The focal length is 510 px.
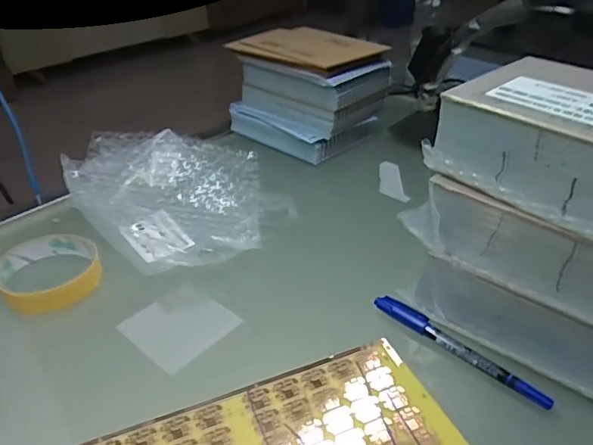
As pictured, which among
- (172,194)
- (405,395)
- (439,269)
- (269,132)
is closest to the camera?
(405,395)

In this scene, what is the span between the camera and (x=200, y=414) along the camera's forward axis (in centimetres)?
32.0

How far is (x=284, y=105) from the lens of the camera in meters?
0.619

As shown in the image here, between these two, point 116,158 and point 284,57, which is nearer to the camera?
point 116,158

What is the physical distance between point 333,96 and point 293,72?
0.059m

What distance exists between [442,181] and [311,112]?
0.282 metres

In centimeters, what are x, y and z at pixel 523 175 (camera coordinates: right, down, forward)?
(13.8, -2.8, 30.8)

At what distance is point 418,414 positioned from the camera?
12.69 inches

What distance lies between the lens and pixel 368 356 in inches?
14.10

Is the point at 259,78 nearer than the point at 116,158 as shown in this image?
No

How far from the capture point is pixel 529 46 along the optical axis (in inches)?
40.02

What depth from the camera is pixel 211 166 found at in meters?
0.525

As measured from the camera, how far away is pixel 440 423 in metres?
0.317

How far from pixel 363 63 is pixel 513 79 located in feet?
0.906

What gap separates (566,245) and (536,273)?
2.9cm

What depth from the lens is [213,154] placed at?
1.760 feet

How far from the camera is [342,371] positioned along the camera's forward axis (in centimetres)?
34.8

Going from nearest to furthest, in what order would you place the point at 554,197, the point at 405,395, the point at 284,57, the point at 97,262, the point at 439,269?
1. the point at 554,197
2. the point at 405,395
3. the point at 439,269
4. the point at 97,262
5. the point at 284,57

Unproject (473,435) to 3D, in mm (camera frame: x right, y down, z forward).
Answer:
(146, 176, 417)

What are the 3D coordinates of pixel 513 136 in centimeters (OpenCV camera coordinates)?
(13.1, -5.2, 30.5)

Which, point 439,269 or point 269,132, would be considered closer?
point 439,269

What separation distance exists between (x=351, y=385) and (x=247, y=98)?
0.431 m

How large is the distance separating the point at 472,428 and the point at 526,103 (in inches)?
10.43
